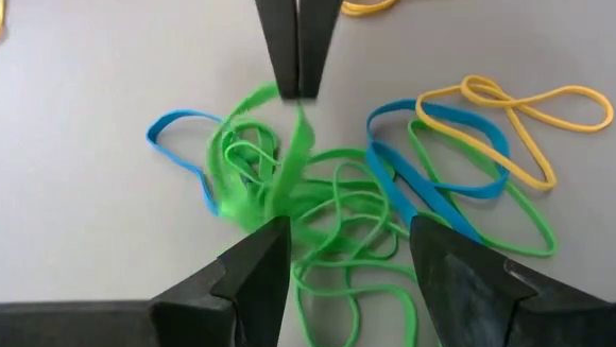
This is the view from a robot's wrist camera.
So how far away from us is the point at (x=552, y=102) in this picture?
(A) 0.233 m
(B) 0.165 m
B
Checking: how far is the point at (x=203, y=274) from my camera right now?
(A) 0.111 m
(B) 0.069 m
(C) 0.179 m
B
Can you tell how far the point at (x=404, y=195) is from the camera?
(A) 0.300 m
(B) 0.655 m
(C) 0.063 m
(D) 0.138 m
D
Please tell me whether the point at (x=555, y=191) or the point at (x=312, y=3) is farther from the camera.
(A) the point at (x=312, y=3)
(B) the point at (x=555, y=191)
B
